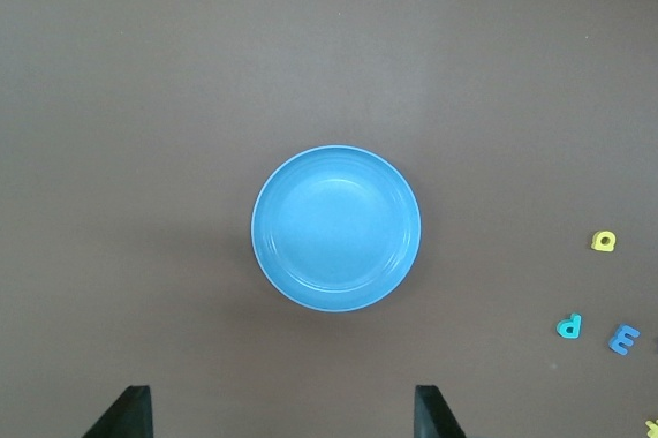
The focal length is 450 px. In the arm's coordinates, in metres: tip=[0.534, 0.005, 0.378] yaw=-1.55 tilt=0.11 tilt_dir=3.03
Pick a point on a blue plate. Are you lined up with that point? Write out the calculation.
Blue plate: pixel (335, 214)
Going straight down, the gripper lands at: (308, 216)
Error right in the picture: about 0.033 m
Error up in the picture: about 0.001 m
Picture right, in the arm's axes = (cos(yaw), sin(yaw)) = (cos(-1.55), sin(-1.55)) = (0.021, -1.000)
Picture up, in the arm's axes = (-sin(yaw), cos(yaw)) = (1.000, 0.021)
Move = error right * picture right + error up * picture up = 0.033 * (0.021, -1.000) + 0.001 * (1.000, 0.021) = (0.002, -0.033) m
Target = tip + move = (0.534, 0.005) + (0.002, -0.033) = (0.536, -0.028) m
Length of the move = sqrt(0.002^2 + (-0.033)^2) = 0.033 m
Lined up (within 0.02 m)? 0.033 >= 0.02, so no
